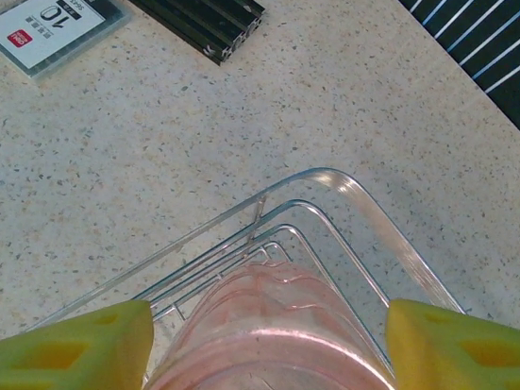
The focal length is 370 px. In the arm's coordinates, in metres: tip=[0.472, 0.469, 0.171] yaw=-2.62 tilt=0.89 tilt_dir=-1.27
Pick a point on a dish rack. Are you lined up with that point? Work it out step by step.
Dish rack: pixel (315, 219)
Where the gripper would land, going straight down: (203, 328)
Gap right in the picture ≈ 0.076 m
Gap up in the picture ≈ 0.074 m
Picture right, in the arm's axes = (cos(yaw), sin(yaw)) = (cos(-2.62), sin(-2.62)) = (-0.867, -0.498)
Picture up, in the arm's axes = (-sin(yaw), cos(yaw)) = (0.498, -0.867)
Move = gap right × picture right + gap up × picture up = 0.076 × (-0.867, -0.498) + 0.074 × (0.498, -0.867) = (-0.029, -0.102) m
Target = tip + move = (0.472, 0.469) + (-0.029, -0.102) = (0.443, 0.367) m
Distance to move = √((-0.029)² + (-0.102)²) = 0.106 m
Lined up (within 0.02 m)? 0.106 ≥ 0.02, so no
